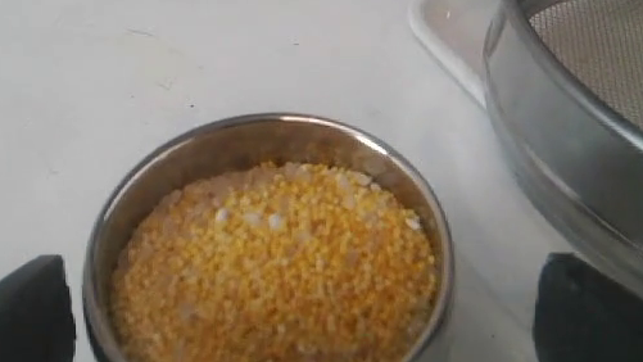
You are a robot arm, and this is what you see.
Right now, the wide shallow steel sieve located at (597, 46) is 0.213 meters from the gripper tips.
